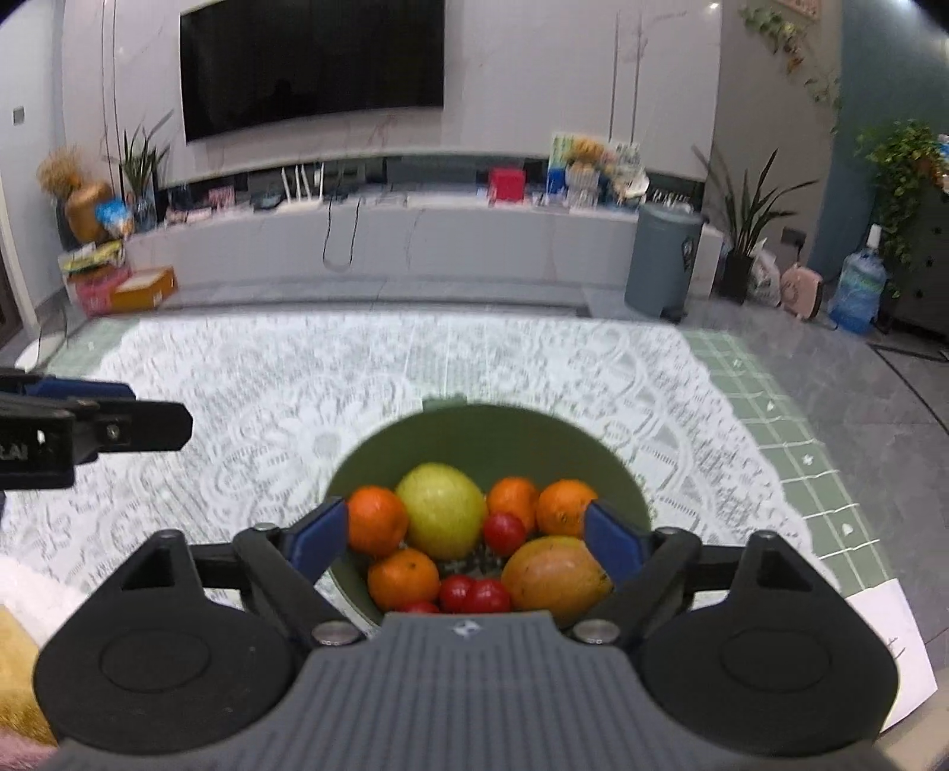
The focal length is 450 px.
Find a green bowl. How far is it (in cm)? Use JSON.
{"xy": [492, 443], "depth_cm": 33.4}
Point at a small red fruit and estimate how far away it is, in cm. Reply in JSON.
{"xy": [505, 534], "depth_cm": 28.2}
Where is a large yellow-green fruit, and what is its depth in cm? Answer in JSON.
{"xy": [446, 507], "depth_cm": 28.6}
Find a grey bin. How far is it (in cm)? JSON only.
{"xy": [667, 233], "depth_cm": 137.9}
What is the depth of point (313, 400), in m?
0.46
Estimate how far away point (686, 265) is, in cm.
143.9
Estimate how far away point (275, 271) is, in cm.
175.4
